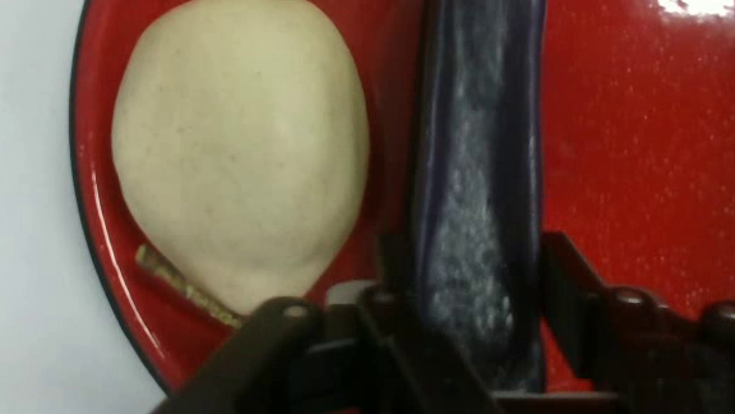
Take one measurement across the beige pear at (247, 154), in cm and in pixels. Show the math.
Actual span ≈ 7.0 cm
Opposite edges: (119, 184), (368, 127)
Apparent span = √((368 − 119)² + (184 − 127)²) = 255 px
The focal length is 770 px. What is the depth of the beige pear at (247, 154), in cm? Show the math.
Distance = focal length × actual span / apparent span = 770 × 7.0 / 255 = 21.1 cm
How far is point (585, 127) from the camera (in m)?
0.238
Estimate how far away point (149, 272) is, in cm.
21.3
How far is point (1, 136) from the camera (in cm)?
26.8
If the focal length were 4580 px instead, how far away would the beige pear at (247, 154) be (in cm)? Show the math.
Distance = focal length × actual span / apparent span = 4580 × 7.0 / 255 = 125.7 cm
